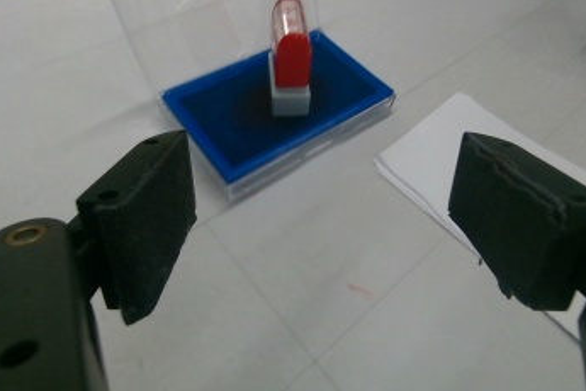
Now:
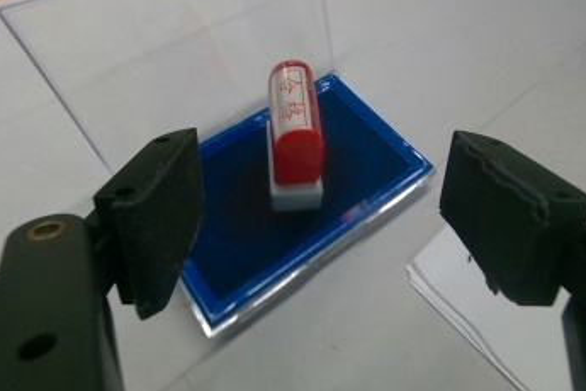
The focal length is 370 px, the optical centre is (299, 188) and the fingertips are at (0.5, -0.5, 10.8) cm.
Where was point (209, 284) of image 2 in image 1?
[227, 158]
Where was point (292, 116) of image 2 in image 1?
[289, 27]
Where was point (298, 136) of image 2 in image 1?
[293, 40]
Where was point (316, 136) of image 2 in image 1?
[307, 43]
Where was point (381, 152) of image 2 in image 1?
[354, 82]
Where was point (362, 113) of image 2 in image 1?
[341, 57]
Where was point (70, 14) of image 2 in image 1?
out of view
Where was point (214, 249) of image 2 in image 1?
[229, 137]
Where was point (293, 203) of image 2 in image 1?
[287, 107]
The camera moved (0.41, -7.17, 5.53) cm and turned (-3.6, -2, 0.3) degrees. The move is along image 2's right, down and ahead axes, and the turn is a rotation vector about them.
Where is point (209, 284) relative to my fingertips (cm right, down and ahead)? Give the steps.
Match in image 1: (227, 158)
Lens distortion: small
Without the rotation = (227, 158) rotated by (3.6, 2, -0.3) degrees = (240, 135)
Disparity in y = 135 - 284 = -149 px
Pixels from centre = 135 - 188 = -53 px
Depth = (focal length × move down - pixels from centre × move ahead) / disparity = (370 × (-7.17) - (-53) × 5.53) / (-149) = (-2652.9 - (-293.09)) / (-149) = -2359.81 / (-149) = 15.8 cm
Right of the camera = (x - centre x) × depth / focal length = (209 - 299) × 15.8 / 370 = -3.8 cm
Down from the camera = (y - centre y) × depth / focal length = (284 - 188) × 15.8 / 370 = 4.1 cm
Offset = (right, down, depth) - fingertips = (-3.8, 4.1, 15.8) - (0.5, -0.5, 10.8) = (-4.3, 4.6, 5.0) cm
Would closing now pinch that exact spot? no
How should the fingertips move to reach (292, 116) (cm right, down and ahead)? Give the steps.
Match in image 1: (289, 27)
Lens distortion: small
Without the rotation = (289, 27) rotated by (3.6, 2, -0.3) degrees = (301, -1)
Disparity in y = -1 - 116 = -117 px
Pixels from centre = -1 - 188 = -189 px
Depth = (focal length × move down - pixels from centre × move ahead) / disparity = (370 × (-7.17) - (-189) × 5.53) / (-117) = (-2652.9 - (-1045.17)) / (-117) = -1607.73 / (-117) = 13.7 cm
Right of the camera = (x - centre x) × depth / focal length = (292 - 299) × 13.7 / 370 = -0.3 cm
Down from the camera = (y - centre y) × depth / focal length = (116 - 188) × 13.7 / 370 = -2.7 cm
Offset = (right, down, depth) - fingertips = (-0.3, -2.7, 13.7) - (0.5, -0.5, 10.8) = (-0.8, -2.2, 2.9) cm
Would closing now pinch that exact spot? no
